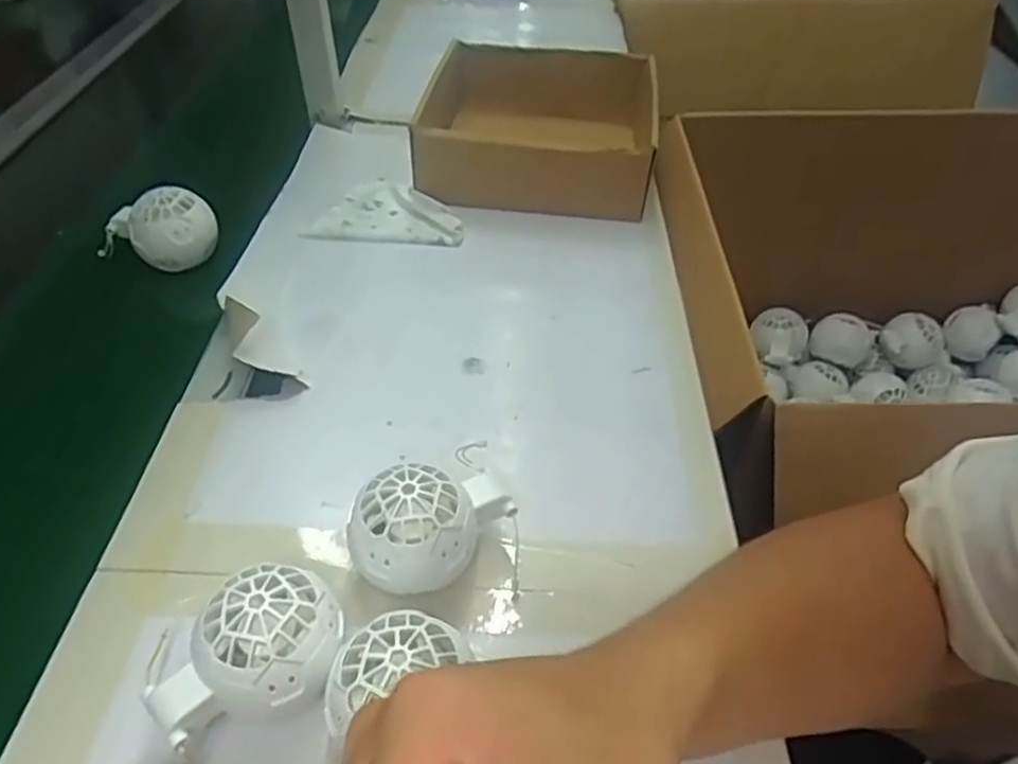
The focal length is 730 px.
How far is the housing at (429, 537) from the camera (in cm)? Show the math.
Opposite edges: (351, 510), (513, 510)
Physical span ≈ 8.0 cm
Apparent span = 513 − 351 = 162 px
Distance from the camera = focal length × physical span ÷ apparent span = 730 × 8.0 ÷ 162 = 36.0 cm
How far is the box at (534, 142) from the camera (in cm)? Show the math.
Opposite edges: (409, 130), (658, 130)
Physical span ≈ 23.8 cm
Apparent span = 658 − 409 = 249 px
Distance from the camera = focal length × physical span ÷ apparent span = 730 × 23.8 ÷ 249 = 69.8 cm
